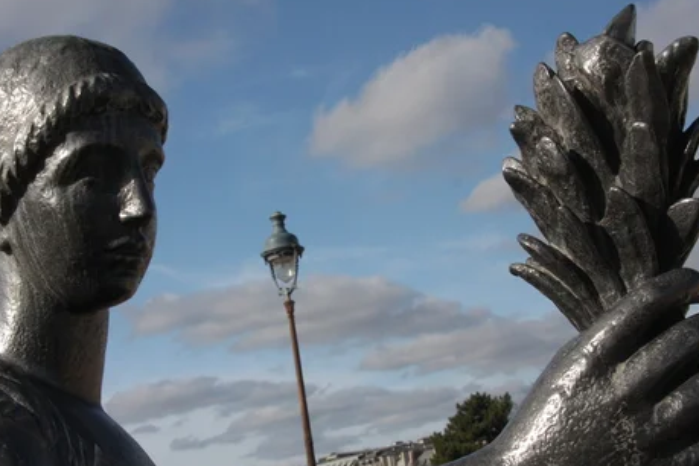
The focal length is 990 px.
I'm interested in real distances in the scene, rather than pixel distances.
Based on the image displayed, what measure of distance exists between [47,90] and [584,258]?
141 centimetres

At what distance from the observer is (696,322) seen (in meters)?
2.32

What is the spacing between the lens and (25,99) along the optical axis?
8.12ft

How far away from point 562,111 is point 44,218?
1337 millimetres

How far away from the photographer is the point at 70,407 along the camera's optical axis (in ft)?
8.04

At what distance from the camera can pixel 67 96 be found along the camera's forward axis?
2.44 metres

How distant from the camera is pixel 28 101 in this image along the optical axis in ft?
8.10

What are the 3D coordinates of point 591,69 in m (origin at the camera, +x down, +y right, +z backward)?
(-0.42, 0.62, -2.55)

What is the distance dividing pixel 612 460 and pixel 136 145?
1.40 metres

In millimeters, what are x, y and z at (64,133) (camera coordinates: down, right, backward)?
(-246, -702, -2440)

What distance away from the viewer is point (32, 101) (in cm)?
246

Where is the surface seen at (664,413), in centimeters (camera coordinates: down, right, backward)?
(41, 72, -229)

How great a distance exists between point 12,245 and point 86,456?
615 millimetres

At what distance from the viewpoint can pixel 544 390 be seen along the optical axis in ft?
7.85

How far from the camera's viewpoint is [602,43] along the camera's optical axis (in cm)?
256

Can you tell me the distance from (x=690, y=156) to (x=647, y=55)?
1.00 feet

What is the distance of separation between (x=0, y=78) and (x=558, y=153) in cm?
144

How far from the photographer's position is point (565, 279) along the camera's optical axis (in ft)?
8.48
